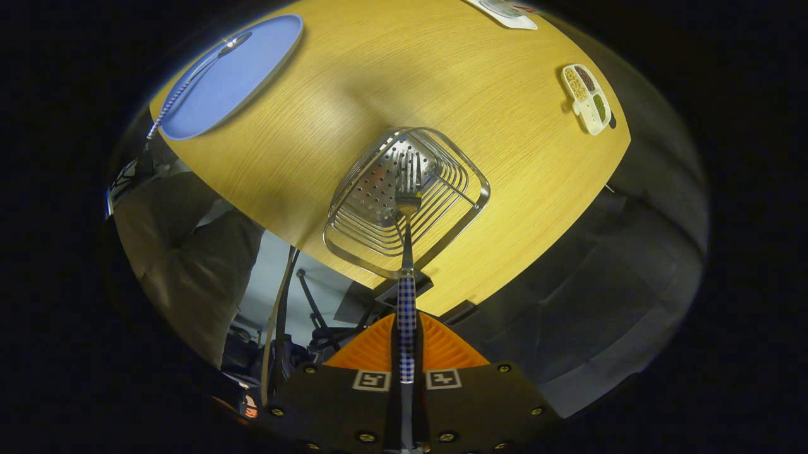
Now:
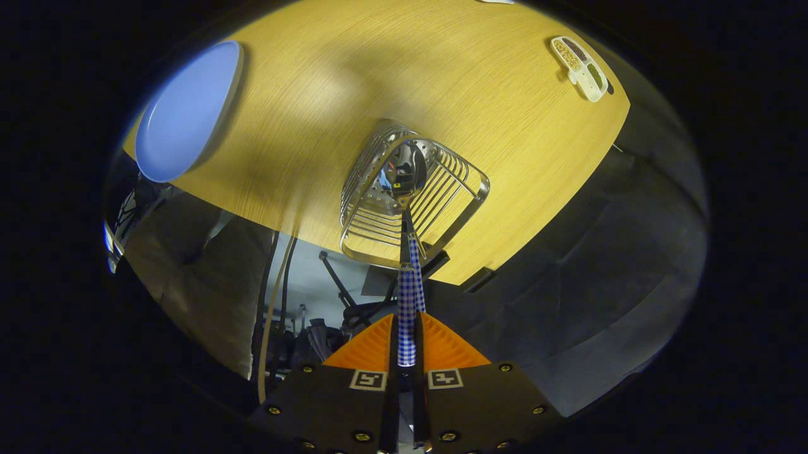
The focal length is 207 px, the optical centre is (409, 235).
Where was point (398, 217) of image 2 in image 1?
[388, 229]
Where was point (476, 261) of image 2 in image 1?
[460, 293]
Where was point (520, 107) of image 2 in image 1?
[522, 135]
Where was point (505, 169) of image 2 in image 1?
[500, 197]
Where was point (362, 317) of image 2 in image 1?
[332, 339]
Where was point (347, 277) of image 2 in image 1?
[322, 300]
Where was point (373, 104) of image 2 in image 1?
[384, 111]
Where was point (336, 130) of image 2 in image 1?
[342, 131]
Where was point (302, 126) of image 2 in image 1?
[311, 120]
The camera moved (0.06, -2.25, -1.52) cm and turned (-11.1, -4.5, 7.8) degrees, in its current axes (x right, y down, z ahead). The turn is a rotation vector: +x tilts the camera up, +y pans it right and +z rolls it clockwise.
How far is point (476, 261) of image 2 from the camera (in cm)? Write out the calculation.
In image 1: (460, 293)
Lens distortion: too large to triangulate
Depth by eye ≈ 38.5 cm
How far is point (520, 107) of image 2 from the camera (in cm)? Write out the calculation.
In image 1: (522, 135)
Lens distortion: too large to triangulate
Depth by eye ≈ 17.5 cm
